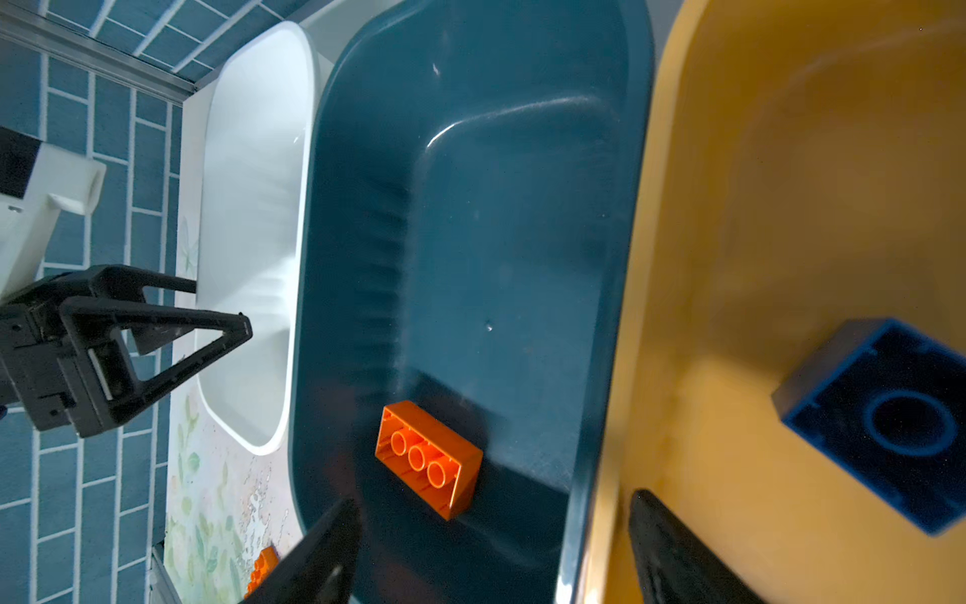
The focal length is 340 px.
Query: If I want the fingers aimed exactly at the blue block at (870,399), how do I shift them without going forward?
Result: 9.1 cm to the right and 3.5 cm up
Query: how much do we shift the wrist sideways to center the fingers on the yellow tub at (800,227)
Result: 10.7 cm to the right
Query: Question for the scene: gripper goes 8 cm ahead in its facing direction — is the yellow tub still beyond it?
Result: no
Query: how far is the yellow tub off the gripper line vertically in the hand cam
Result: 6.0 cm up
